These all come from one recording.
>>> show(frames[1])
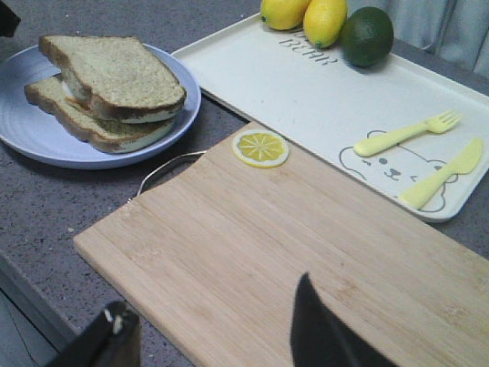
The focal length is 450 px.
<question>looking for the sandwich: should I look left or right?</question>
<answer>Left</answer>
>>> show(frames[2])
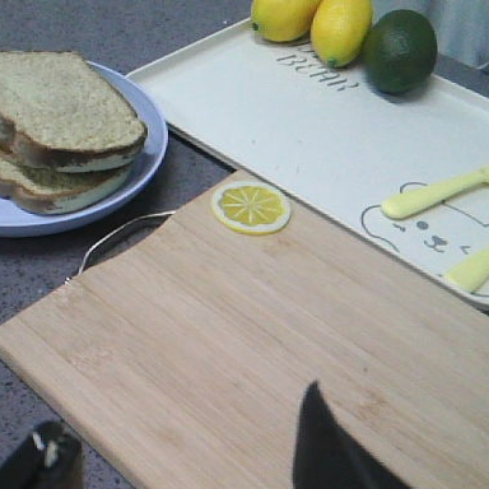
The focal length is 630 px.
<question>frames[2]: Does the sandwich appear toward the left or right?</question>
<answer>Left</answer>
